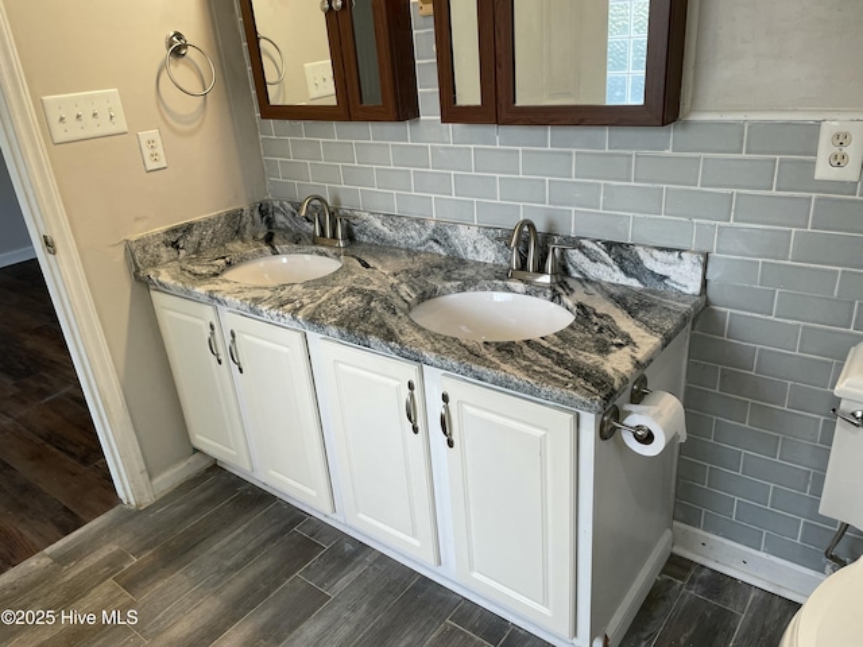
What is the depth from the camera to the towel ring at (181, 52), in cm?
200.0
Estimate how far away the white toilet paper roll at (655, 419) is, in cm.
127.9
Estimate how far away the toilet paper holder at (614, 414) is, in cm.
127.8
